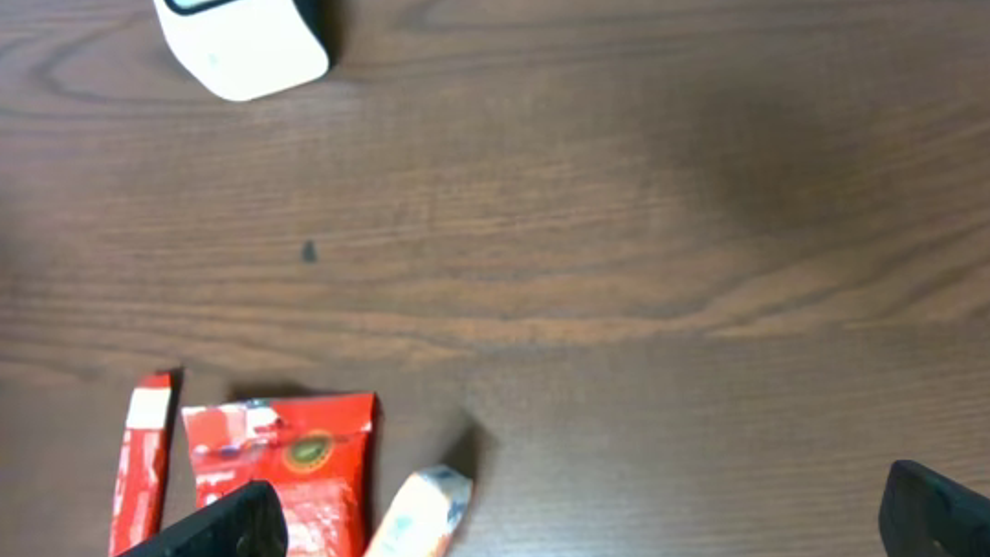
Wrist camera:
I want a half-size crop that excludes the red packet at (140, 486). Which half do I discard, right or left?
left
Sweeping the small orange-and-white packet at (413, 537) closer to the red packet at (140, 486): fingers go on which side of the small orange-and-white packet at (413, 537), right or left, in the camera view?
right
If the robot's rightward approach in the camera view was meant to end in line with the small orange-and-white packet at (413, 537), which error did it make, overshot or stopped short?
overshot
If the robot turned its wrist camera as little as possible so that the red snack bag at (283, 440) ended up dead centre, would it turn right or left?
left
